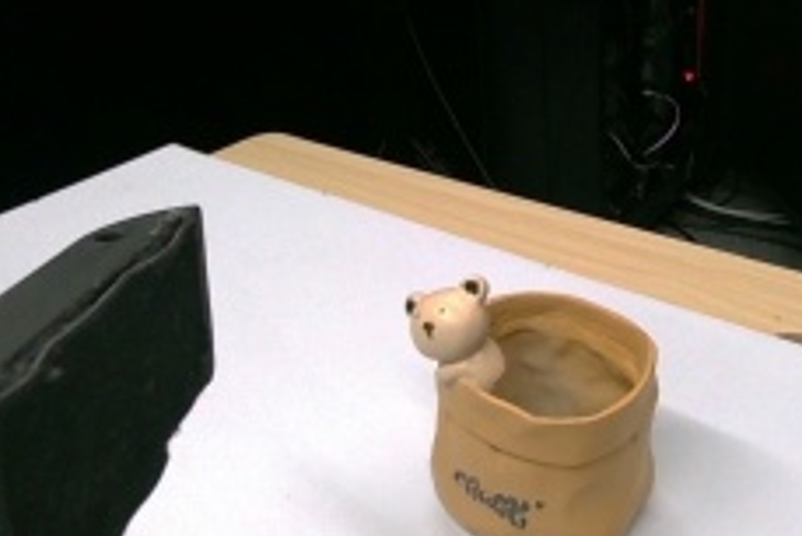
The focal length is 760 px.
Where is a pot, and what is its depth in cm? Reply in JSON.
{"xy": [541, 453], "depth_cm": 24.6}
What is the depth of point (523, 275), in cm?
45.4
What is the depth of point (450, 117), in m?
1.619
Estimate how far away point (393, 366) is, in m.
0.387
